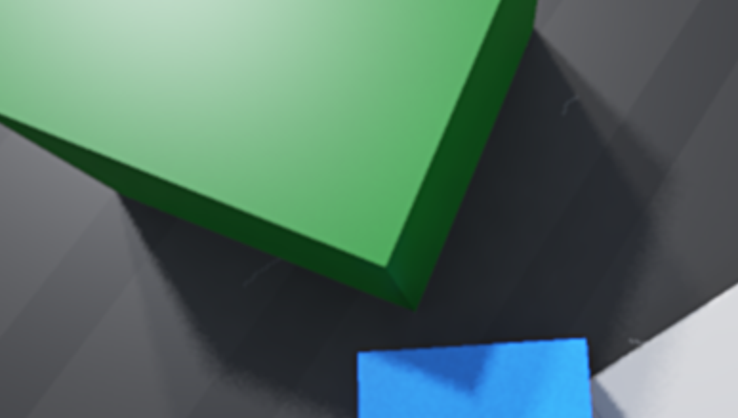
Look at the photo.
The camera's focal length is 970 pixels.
Quick one: point x=178, y=355 nearer the lens than the block at x=273, y=10? Return JSON. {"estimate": false}
What depth does the camera see point x=727, y=25 at? (Unit: metres) Return JSON. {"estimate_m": 0.172}
Depth to point x=237, y=390, please. (Unit: metres) Return JSON. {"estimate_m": 0.169}
